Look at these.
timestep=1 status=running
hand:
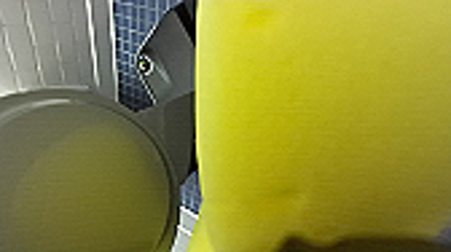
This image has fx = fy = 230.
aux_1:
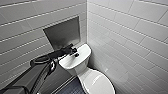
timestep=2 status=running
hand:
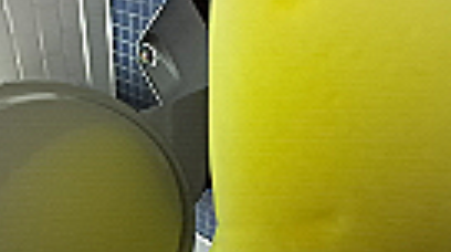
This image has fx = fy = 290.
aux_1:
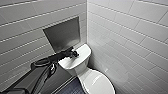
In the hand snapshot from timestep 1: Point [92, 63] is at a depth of 108.4 centimeters.
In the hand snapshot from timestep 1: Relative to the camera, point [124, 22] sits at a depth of 103.1 centimeters.
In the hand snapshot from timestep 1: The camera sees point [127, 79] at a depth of 116.7 centimeters.
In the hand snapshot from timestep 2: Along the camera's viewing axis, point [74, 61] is 109.2 centimeters out.
